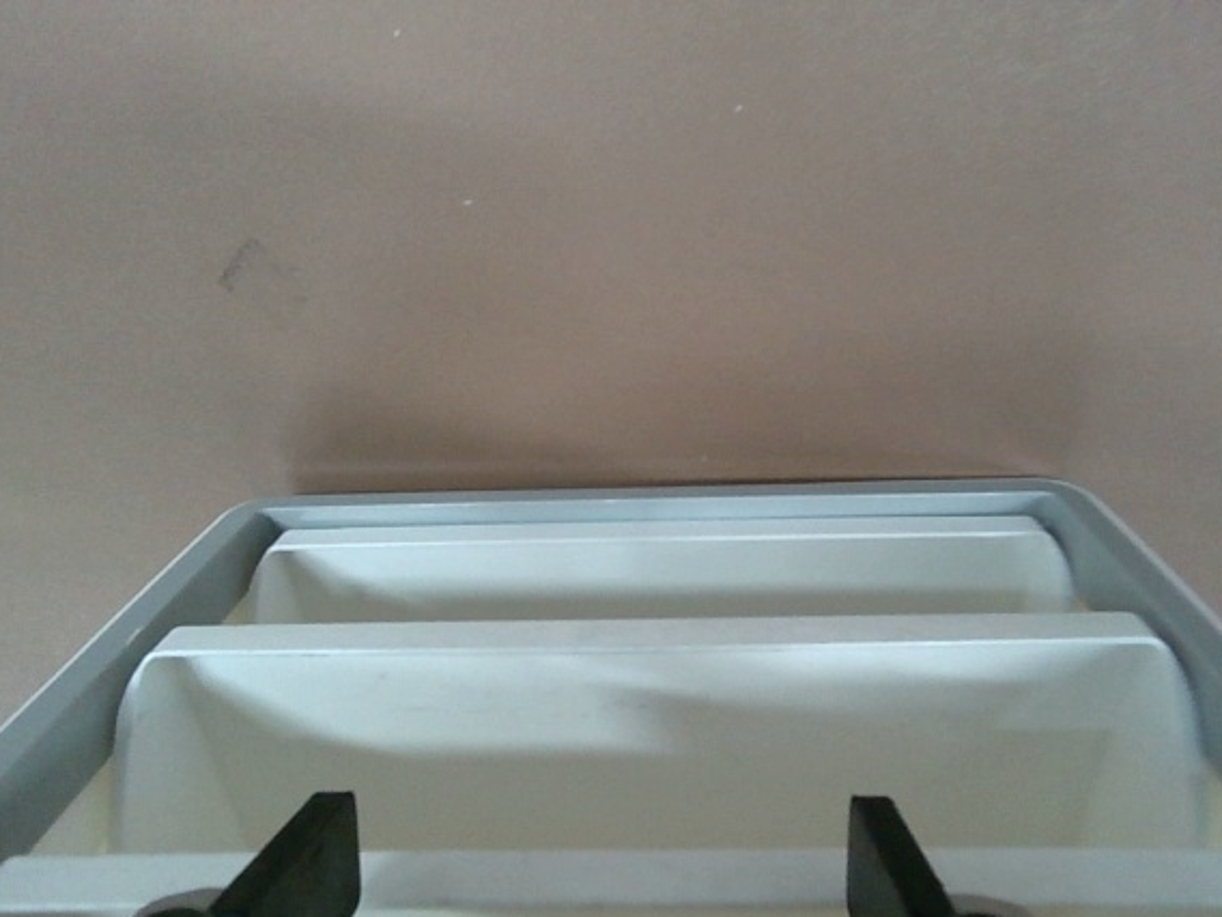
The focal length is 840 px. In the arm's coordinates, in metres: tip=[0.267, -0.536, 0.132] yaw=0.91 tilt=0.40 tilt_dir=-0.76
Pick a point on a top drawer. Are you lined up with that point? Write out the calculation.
Top drawer: pixel (607, 881)
Going straight down, the gripper lands at: (604, 841)
Offset right in the picture ~ 0.002 m
Offset up in the picture ~ 0.005 m, ignoring height (the point only appears below the landing spot because of the viewpoint)
Picture right, in the arm's axes = (cos(yaw), sin(yaw)) = (cos(0.91), sin(0.91)) = (0.614, 0.790)
Picture up, in the arm's axes = (-sin(yaw), cos(yaw)) = (-0.790, 0.614)
Move = offset right * picture right + offset up * picture up = 0.002 * (0.614, 0.790) + 0.005 * (-0.790, 0.614) = (-0.003, 0.005) m
New position = tip + move = (0.267, -0.536) + (-0.003, 0.005) = (0.264, -0.531) m
Length of the move = sqrt((-0.003)**2 + 0.005**2) = 0.006 m
Lined up (within 0.02 m)? 0.006 < 0.02, so yes
